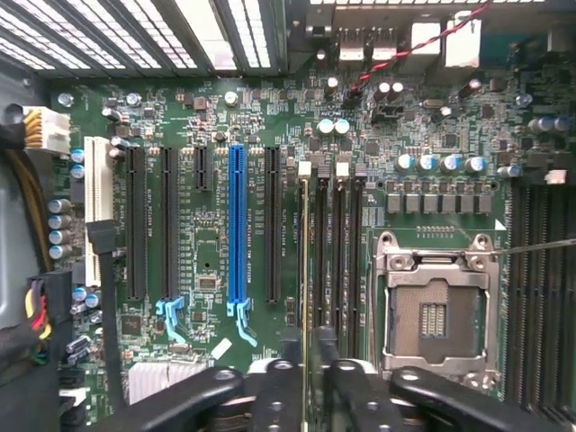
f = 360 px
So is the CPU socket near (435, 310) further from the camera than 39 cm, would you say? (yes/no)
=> No.
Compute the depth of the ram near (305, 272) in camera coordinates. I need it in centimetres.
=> 21 cm.
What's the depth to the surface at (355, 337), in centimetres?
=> 21 cm.
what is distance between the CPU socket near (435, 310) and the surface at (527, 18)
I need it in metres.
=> 0.16 m.
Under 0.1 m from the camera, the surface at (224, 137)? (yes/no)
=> No.
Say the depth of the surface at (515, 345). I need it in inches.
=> 8 in.
